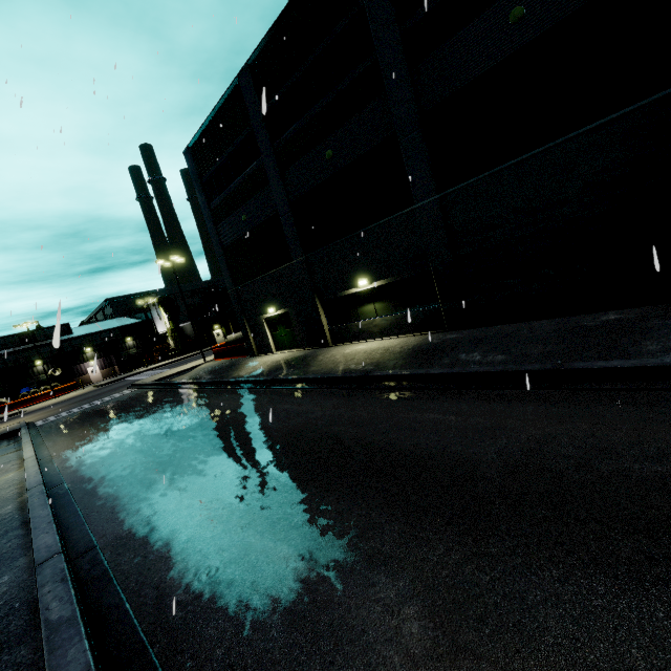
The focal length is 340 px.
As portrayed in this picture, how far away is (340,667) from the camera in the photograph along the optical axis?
266 cm

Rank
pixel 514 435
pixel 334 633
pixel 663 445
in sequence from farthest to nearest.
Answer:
pixel 514 435 > pixel 663 445 > pixel 334 633

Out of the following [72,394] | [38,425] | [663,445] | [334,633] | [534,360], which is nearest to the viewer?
[334,633]

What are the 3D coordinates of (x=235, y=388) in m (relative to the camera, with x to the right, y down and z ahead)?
(-4.56, 2.41, 15.27)

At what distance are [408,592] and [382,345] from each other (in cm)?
1194

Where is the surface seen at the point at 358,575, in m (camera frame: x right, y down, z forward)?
(0.23, 2.48, 3.47)

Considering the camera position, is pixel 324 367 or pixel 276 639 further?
pixel 324 367

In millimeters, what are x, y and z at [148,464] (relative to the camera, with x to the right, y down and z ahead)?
(-4807, 3326, 8617)

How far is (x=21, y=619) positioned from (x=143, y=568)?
1.78 metres

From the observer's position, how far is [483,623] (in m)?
2.68

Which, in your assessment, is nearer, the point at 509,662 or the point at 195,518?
the point at 509,662

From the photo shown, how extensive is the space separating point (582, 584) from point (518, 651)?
0.81 m

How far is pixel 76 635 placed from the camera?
3371mm

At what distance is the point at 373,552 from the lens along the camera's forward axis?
3709 millimetres

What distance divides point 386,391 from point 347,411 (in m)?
1.29

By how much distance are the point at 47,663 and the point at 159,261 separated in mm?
31047

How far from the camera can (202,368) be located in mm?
27625

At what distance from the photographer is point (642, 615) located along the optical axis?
7.95 feet

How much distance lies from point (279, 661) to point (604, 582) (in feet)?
9.07

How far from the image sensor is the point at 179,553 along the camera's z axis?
468 cm

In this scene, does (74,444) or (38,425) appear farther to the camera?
(38,425)

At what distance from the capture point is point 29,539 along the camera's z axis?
6.84 meters

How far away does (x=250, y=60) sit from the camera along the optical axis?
16.8 meters
